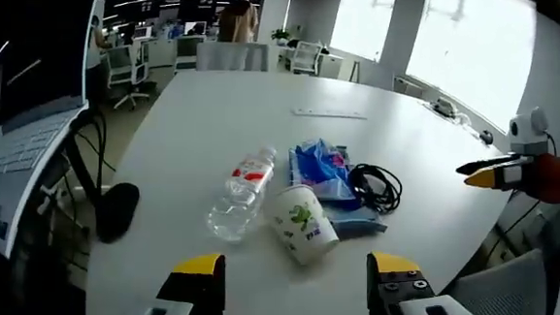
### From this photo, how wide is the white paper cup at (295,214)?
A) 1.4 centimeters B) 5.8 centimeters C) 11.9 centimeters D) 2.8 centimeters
B)

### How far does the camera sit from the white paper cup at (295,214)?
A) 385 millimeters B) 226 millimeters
B)

